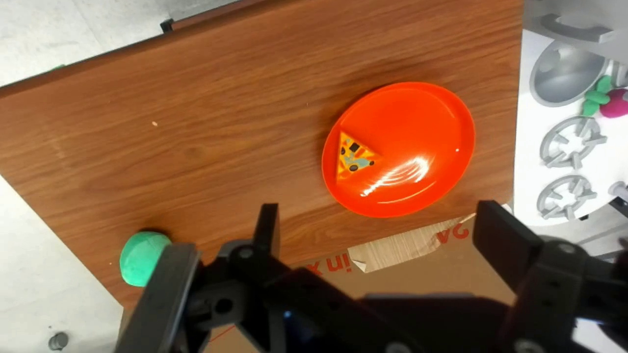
<question>Measure the width of the orange-red plate from the image.</question>
<answer>19.1 centimetres</answer>
<question>Depth of the orange-red plate from the viewer?</question>
<answer>43.2 centimetres</answer>
<question>Range to the pink-green toy?</question>
<answer>82.5 centimetres</answer>
<question>In three-dimensional space, how far apart are the green ball @ (140, 262) and the pink-green toy @ (612, 104)?</question>
<answer>100.8 centimetres</answer>
<question>Do you think the white stove or the brown table is closer to the camera?</question>
<answer>The brown table</answer>
